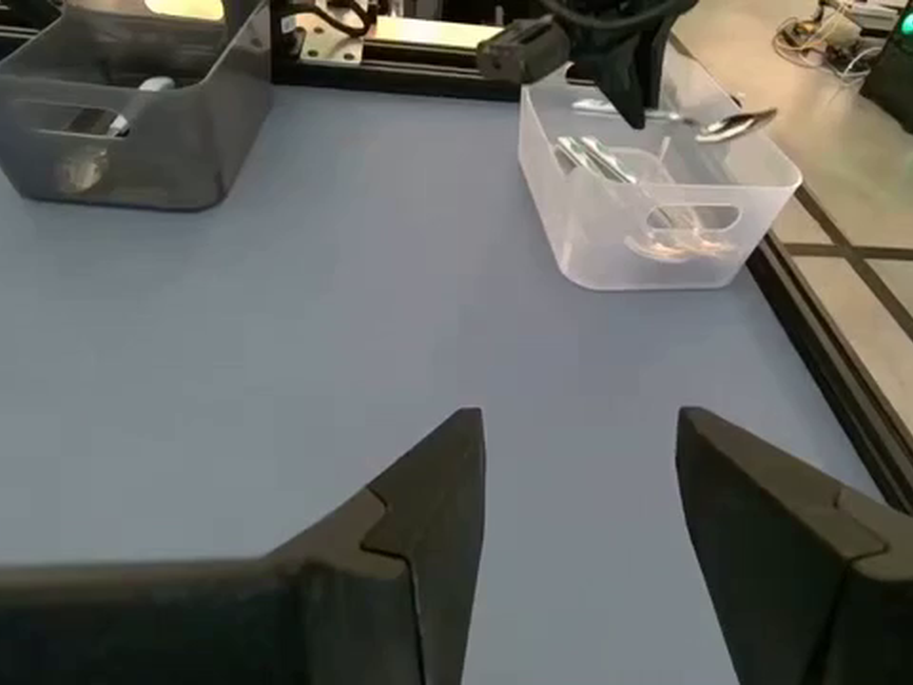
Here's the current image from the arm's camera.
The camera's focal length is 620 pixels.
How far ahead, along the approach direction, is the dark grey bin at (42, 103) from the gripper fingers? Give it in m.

0.252 meters

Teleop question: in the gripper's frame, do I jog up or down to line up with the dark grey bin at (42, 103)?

up

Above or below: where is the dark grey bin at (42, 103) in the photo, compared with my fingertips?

above

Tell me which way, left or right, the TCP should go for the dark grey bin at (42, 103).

left

